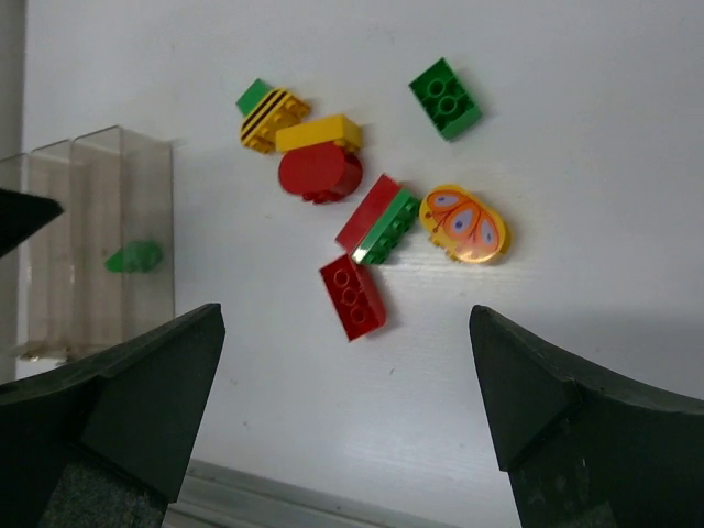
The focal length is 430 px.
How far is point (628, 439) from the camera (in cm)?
6.0
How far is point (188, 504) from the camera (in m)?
0.441
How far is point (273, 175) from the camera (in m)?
0.397
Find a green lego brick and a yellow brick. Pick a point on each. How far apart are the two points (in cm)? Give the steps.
Green lego brick: pixel (438, 88), depth ≈ 31.3 cm
Yellow brick: pixel (336, 129), depth ≈ 33.3 cm
Difference in the image plane ≈ 7.9 cm
Depth difference = 33.3 - 31.3 = 2.0 cm
Distance = √(difference in the image plane² + depth difference²) = √(7.9² + 2.0²) = 8.1 cm
